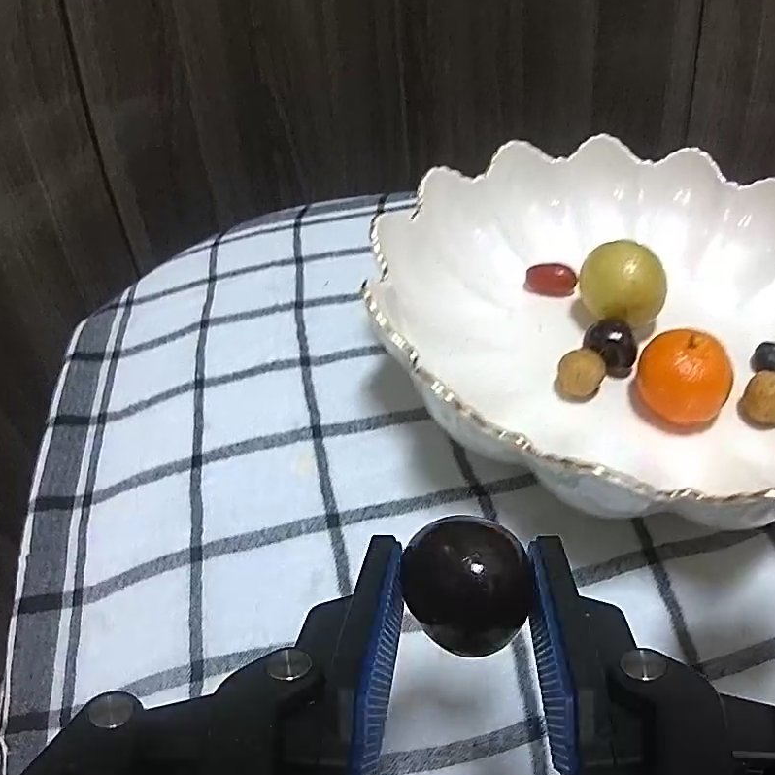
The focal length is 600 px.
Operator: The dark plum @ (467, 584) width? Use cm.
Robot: About 2.5cm.
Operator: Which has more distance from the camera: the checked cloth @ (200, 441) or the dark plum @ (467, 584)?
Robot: The farther one is the checked cloth.
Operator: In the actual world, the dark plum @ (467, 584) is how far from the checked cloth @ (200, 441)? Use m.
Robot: It comes to 0.210m.
